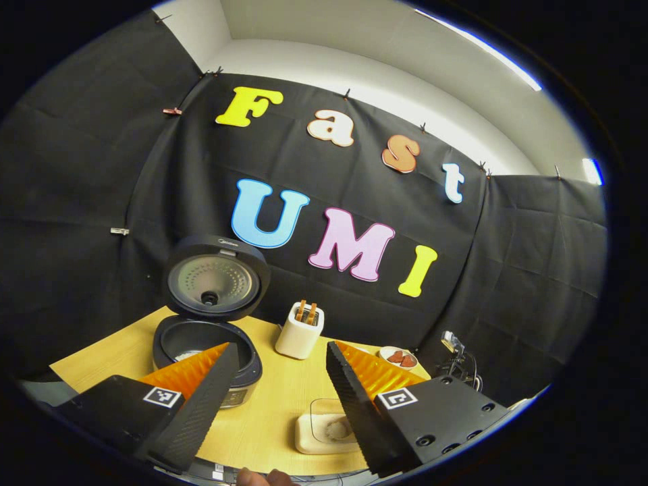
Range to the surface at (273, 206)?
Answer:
approximately 95.2 cm
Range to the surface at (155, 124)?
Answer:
approximately 69.7 cm
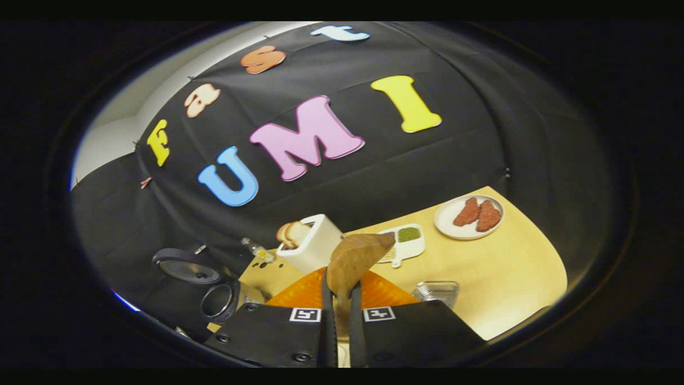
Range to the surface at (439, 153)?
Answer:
approximately 51.2 cm
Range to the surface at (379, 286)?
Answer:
approximately 9.6 cm
